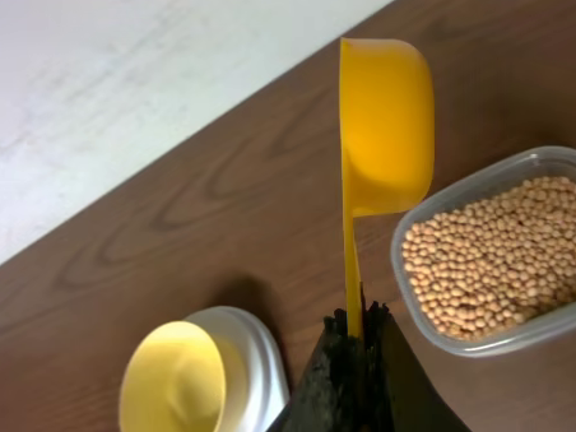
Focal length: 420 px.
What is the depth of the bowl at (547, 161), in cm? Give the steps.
Real size ≈ 12.1 cm
Edge pixels: (482, 170), (557, 334)
Size in the image = √((557 - 482)² + (334 - 170)²) = 180 px
Distance = focal length × real size / size in the image = 420 × 12.1 / 180 = 28.2 cm
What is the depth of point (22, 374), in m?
0.57
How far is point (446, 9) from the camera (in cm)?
47.1
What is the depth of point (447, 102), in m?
0.43
